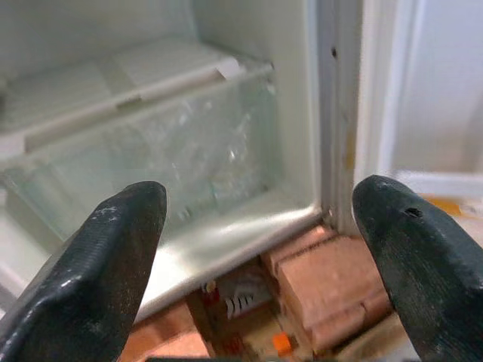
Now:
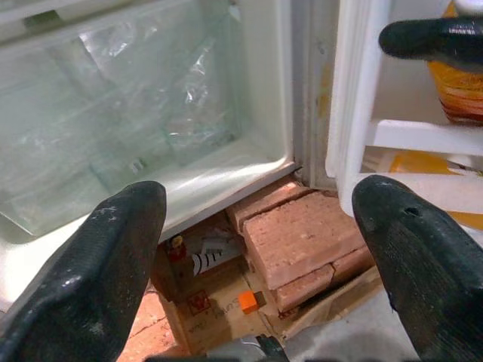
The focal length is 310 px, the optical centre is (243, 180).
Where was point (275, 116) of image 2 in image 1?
[305, 169]
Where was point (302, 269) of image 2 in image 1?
[335, 308]
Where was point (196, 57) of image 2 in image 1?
[239, 123]
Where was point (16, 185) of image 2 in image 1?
hidden
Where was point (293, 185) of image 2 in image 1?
[323, 231]
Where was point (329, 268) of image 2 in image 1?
[360, 308]
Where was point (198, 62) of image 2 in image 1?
[241, 127]
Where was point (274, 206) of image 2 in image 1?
[306, 249]
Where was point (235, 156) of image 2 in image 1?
[269, 204]
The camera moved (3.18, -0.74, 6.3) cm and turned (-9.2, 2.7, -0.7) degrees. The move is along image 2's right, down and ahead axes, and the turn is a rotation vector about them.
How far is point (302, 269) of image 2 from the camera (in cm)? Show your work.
In image 1: (335, 308)
Lens distortion: small
With the camera's turn undone = (335, 308) rotated by (9.2, -2.7, 0.7) degrees = (314, 253)
Disparity in y = 253 - 269 = -16 px
Pixels from centre = 253 - 180 = 73 px
Depth = (focal length * move down - pixels from centre * move ahead) / disparity = (310 * (-0.74) - 73 * 6.3) / (-16) = (-229.4 - 459.9) / (-16) = -689.3 / (-16) = 43.1 cm
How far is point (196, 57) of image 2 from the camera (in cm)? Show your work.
In image 1: (239, 123)
Lens distortion: small
With the camera's turn undone = (239, 123) rotated by (9.2, -2.7, 0.7) degrees = (225, 69)
Disparity in x = 225 - 196 = 29 px
Pixels from centre = 225 - 243 = -18 px
Depth = (focal length * move right - pixels from centre * move ahead) / disparity = (310 * 3.18 - (-18) * 6.3) / 29 = (985.8 - (-113.4)) / 29 = 1099.2 / 29 = 37.9 cm
